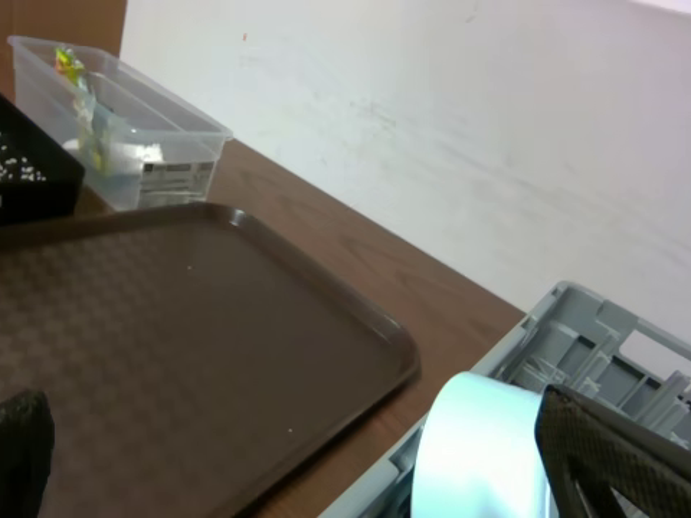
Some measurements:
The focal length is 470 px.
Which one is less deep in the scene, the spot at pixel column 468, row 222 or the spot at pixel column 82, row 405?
spot at pixel column 82, row 405
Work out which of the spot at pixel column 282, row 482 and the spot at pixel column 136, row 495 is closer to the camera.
spot at pixel column 136, row 495
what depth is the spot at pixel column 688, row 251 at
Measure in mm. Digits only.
520
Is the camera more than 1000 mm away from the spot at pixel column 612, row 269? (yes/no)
No.
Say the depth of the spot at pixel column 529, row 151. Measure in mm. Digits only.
578
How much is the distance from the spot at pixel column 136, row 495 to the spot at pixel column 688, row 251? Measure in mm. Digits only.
562
